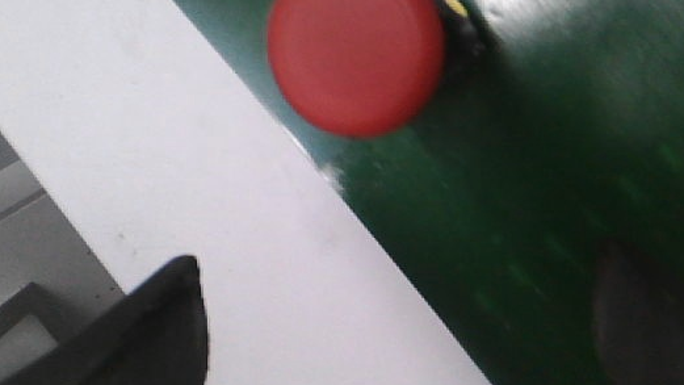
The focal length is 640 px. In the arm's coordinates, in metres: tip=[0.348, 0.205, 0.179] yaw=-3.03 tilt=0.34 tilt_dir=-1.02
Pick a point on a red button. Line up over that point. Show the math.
Red button: pixel (353, 21)
Spot straight below the gripper: (448, 203)
Error right in the picture ≈ -0.010 m
Error up in the picture ≈ 0.051 m
Picture right, in the arm's axes = (cos(yaw), sin(yaw)) = (cos(-3.03), sin(-3.03)) = (-0.994, -0.111)
Picture up, in the arm's axes = (-sin(yaw), cos(yaw)) = (0.111, -0.994)
Move = error right × picture right + error up × picture up = -0.010 × (-0.994, -0.111) + 0.051 × (0.111, -0.994) = (0.016, -0.050) m
New position = tip + move = (0.348, 0.205) + (0.016, -0.050) = (0.364, 0.155) m
Distance to move = √(0.016² + (-0.050)²) = 0.052 m
Lined up before the move (within 0.02 m)? 0.052 ≥ 0.02, so no
